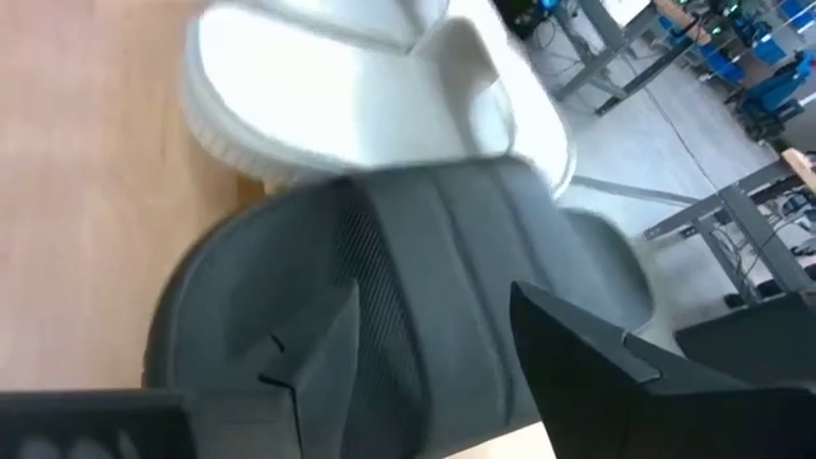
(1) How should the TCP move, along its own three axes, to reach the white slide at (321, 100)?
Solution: Left 4.5 cm, up 4.4 cm and forward 8.2 cm
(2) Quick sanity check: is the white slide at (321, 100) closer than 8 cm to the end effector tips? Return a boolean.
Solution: False
